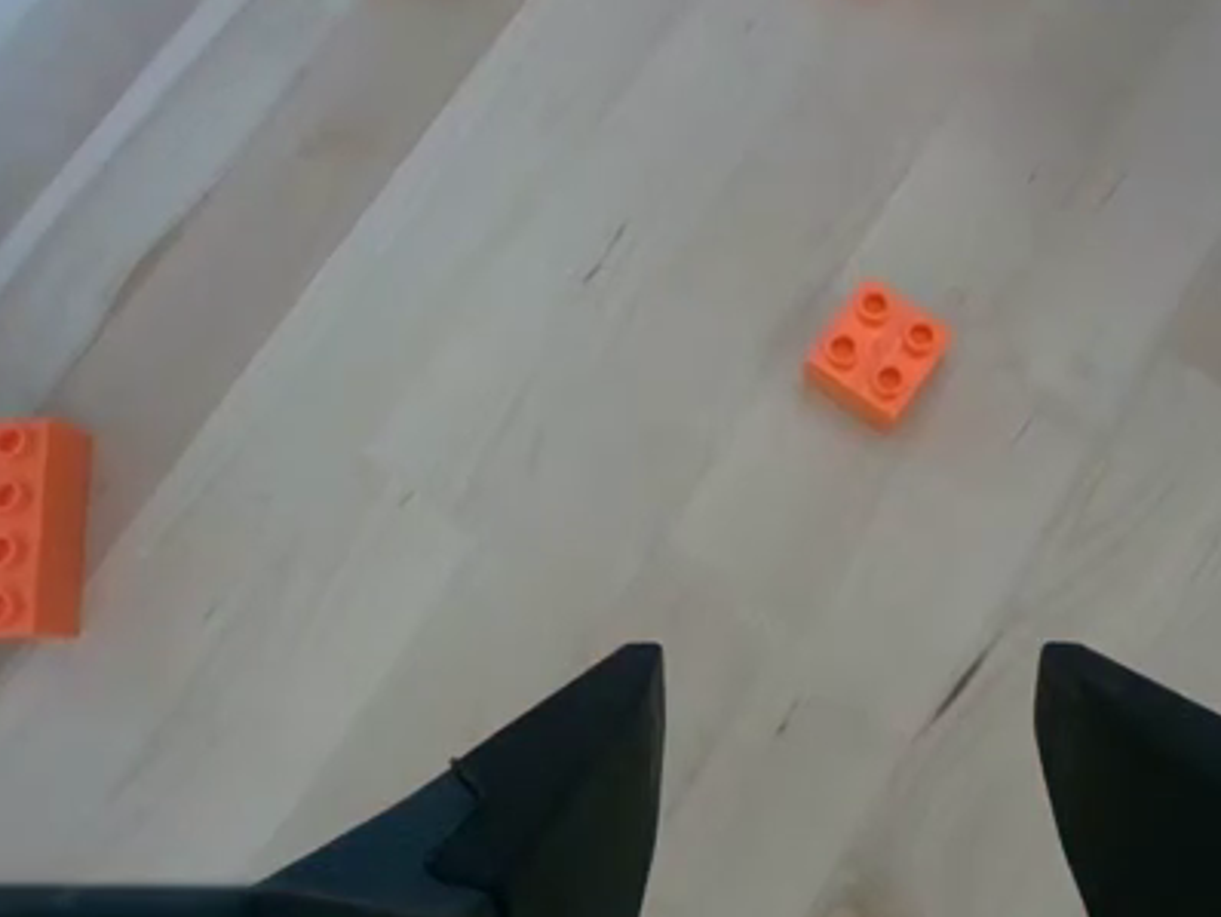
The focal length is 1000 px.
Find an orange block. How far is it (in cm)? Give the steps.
Location: (10, 495)
Opposite edges: (1, 640), (13, 422)
Span in pixels = √((13 - 1)² + (640 - 422)²) = 218 px
Actual span ≈ 6.3 cm
Distance from the camera = focal length × actual span / span in pixels = 1000 × 6.3 / 218 = 28.9 cm
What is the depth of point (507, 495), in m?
0.302
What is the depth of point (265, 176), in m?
0.320
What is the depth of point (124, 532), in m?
0.301
